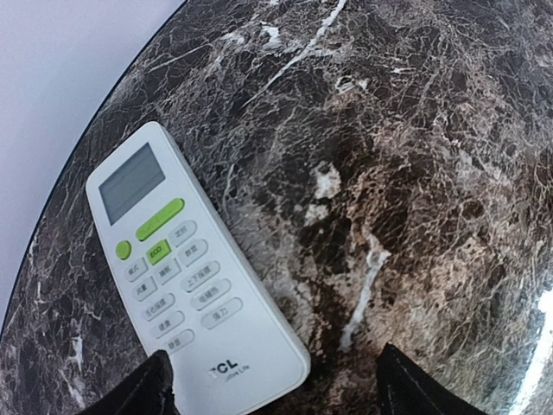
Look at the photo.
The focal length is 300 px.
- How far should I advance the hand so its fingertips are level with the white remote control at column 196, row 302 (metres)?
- Looks like 0.017 m.
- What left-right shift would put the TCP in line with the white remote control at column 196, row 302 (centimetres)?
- Best guess: 2.9 cm left.
